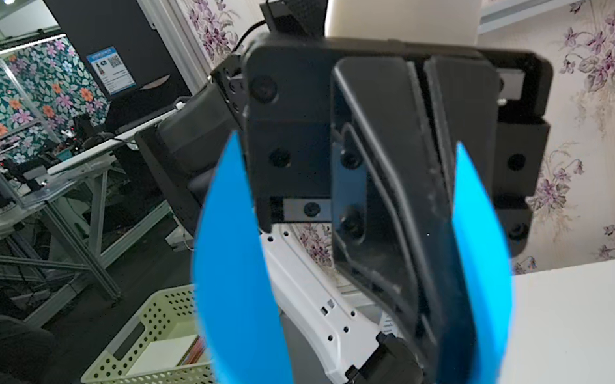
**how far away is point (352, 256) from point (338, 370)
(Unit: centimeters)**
36.7 centimeters

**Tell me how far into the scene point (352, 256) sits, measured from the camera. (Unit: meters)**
0.127 meters

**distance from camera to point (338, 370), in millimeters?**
459 millimeters

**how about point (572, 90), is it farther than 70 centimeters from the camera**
no

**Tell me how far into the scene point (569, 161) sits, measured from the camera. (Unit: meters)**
0.603 meters

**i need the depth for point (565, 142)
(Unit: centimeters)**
59.3 centimeters

